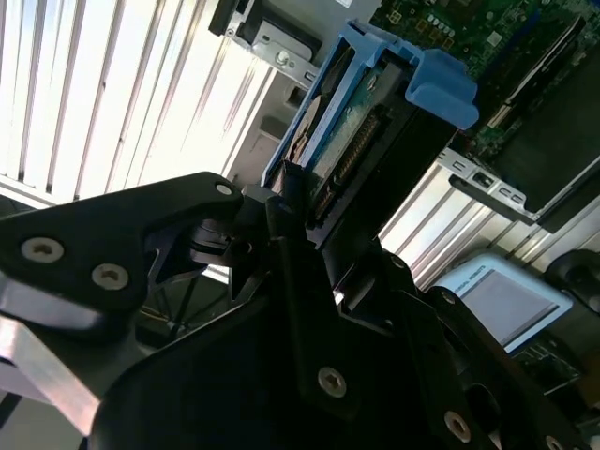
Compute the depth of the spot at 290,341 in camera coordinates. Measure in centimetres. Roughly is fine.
approximately 7 cm

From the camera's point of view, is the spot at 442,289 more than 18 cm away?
nope

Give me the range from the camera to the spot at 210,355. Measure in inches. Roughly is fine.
approximately 3 in

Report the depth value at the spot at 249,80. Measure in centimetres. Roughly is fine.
approximately 46 cm

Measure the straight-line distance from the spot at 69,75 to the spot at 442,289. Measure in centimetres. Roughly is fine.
approximately 52 cm

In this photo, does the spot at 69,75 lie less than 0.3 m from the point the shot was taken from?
nope

